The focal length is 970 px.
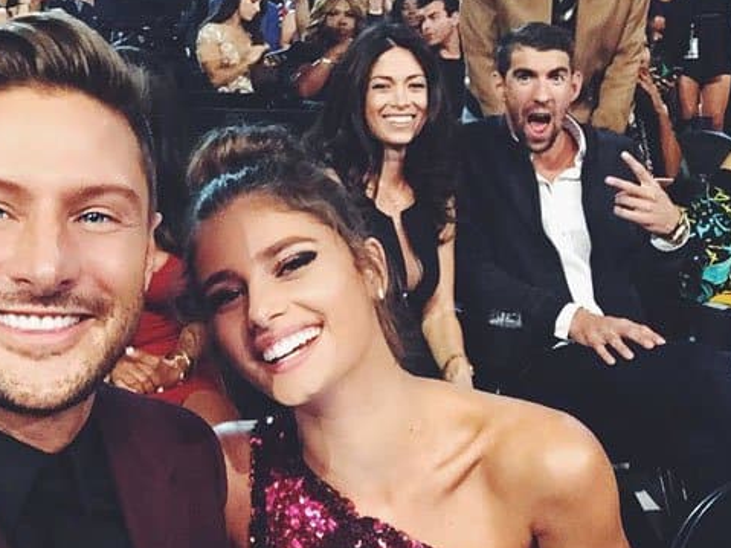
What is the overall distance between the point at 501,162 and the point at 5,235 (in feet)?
5.65

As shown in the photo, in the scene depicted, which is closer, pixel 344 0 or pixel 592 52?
pixel 592 52

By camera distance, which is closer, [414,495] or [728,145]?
[414,495]

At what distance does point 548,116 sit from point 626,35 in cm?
88

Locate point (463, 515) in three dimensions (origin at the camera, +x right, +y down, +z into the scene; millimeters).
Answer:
(132, 325, 1324)

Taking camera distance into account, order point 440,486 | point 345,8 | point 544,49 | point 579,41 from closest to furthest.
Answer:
point 440,486, point 544,49, point 579,41, point 345,8

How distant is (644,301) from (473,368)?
0.57 metres

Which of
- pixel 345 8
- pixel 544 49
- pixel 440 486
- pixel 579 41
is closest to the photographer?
pixel 440 486

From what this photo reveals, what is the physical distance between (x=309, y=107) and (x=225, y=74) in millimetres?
652

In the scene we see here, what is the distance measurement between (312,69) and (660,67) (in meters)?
1.94

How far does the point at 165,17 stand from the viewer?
3.88 m

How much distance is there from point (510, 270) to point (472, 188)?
25 cm

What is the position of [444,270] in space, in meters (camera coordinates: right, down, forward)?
(0.21, -0.01, 2.53)

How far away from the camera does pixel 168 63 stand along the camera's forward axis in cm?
363

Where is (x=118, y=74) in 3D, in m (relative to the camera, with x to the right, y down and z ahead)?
(-0.29, -0.24, 1.15)

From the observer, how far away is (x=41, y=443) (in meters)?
1.07

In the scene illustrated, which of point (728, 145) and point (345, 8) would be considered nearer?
point (728, 145)

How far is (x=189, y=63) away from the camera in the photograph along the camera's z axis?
4.33 meters

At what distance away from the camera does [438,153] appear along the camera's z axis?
2.56m

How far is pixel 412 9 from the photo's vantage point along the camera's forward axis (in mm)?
5243

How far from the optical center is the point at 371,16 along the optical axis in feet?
20.6

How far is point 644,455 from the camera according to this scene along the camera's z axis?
6.70ft

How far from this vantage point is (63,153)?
3.44 ft
